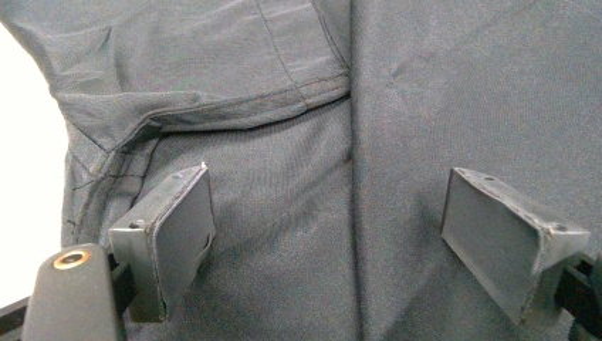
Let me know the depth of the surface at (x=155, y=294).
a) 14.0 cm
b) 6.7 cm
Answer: b) 6.7 cm
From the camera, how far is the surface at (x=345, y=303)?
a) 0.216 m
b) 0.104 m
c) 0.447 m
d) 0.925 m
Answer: b) 0.104 m
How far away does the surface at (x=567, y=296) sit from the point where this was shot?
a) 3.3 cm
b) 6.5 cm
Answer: b) 6.5 cm
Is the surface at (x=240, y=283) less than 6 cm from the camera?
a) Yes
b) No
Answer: b) No
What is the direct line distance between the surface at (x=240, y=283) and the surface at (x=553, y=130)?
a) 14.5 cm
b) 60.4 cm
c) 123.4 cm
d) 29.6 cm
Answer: a) 14.5 cm
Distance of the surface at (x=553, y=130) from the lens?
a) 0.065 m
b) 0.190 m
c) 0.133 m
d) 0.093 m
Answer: c) 0.133 m
